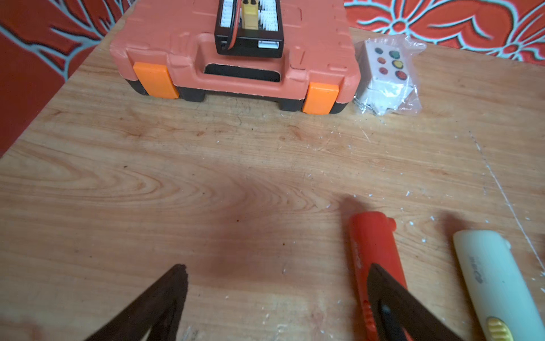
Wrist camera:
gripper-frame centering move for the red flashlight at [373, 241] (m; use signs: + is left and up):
[-0.082, -0.039]
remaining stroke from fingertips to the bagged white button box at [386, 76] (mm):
198
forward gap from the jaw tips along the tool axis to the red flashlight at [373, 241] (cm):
5.4
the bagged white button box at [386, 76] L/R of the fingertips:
right
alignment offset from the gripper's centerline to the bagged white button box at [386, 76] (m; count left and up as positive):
[-0.139, 0.072]
